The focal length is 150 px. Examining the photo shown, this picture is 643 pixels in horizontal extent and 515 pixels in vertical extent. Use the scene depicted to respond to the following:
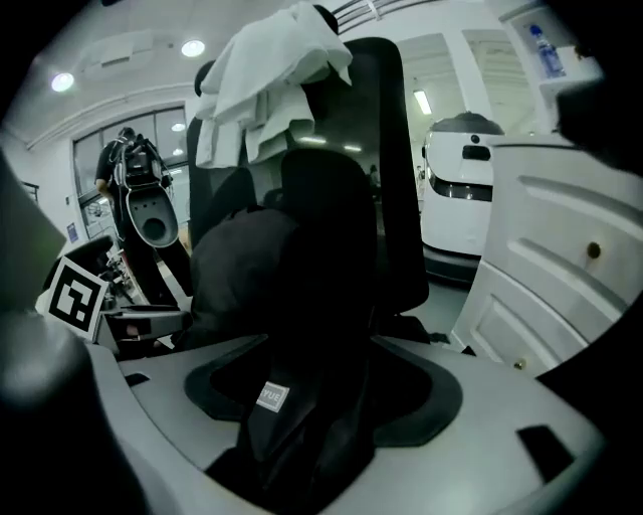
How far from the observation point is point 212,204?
0.266 m

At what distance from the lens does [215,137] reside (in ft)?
0.677

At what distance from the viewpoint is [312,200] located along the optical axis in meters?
0.207

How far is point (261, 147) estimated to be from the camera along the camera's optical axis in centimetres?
18.9

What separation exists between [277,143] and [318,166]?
7.4cm

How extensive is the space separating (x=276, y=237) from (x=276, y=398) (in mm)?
173

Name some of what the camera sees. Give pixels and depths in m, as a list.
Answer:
- label (271,395): 0.136 m

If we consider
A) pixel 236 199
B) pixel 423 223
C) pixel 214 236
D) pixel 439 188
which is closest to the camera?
pixel 214 236

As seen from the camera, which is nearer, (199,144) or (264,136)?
(264,136)

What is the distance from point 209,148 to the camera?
0.697ft

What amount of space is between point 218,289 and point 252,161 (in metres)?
0.202

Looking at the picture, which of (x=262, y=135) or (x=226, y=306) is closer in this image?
(x=226, y=306)

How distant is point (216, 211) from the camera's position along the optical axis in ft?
0.873

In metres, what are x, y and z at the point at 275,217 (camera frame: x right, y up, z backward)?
(-0.040, 0.042, -0.135)

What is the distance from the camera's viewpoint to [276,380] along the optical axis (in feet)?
0.502

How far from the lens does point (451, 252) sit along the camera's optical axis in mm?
780

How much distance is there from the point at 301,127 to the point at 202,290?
0.799 feet

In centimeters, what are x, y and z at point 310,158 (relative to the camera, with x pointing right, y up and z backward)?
(-1.1, 15.0, -19.2)
